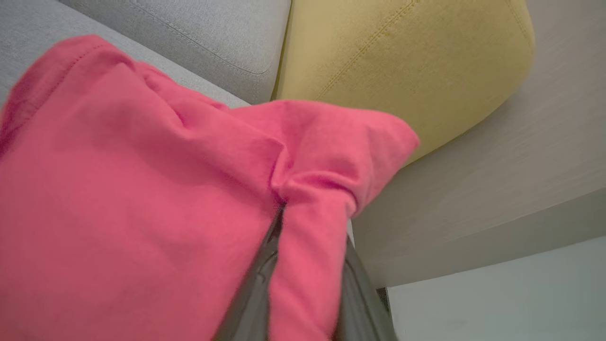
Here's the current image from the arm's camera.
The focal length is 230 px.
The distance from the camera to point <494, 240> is 16.3 inches.
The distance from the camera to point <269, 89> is 18.3 inches.
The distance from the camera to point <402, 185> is 22.0 inches.
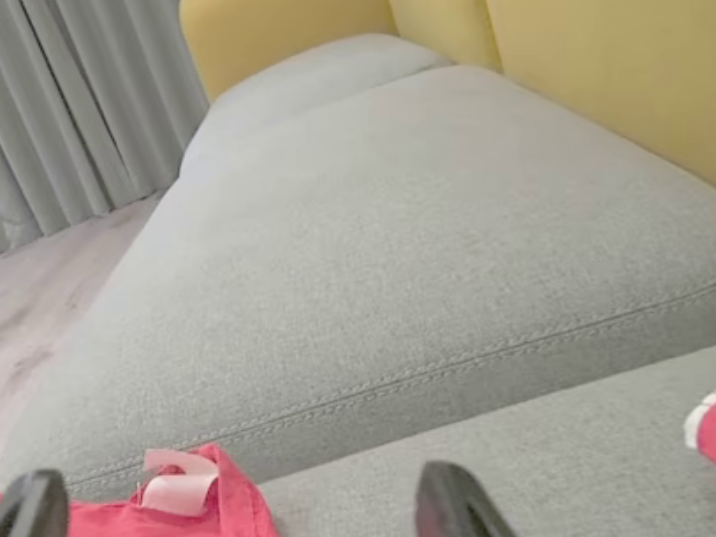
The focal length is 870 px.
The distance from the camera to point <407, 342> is 21.0 inches.
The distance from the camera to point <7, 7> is 134.5 inches.
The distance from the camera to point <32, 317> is 94.0 inches.
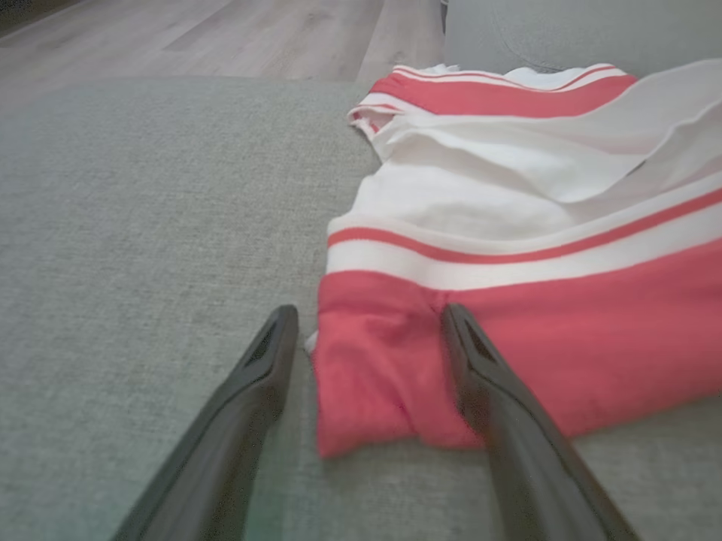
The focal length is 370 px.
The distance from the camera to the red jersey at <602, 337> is 3.6 inches.
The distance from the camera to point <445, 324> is 3.8 inches.
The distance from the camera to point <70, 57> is 50.4 inches.
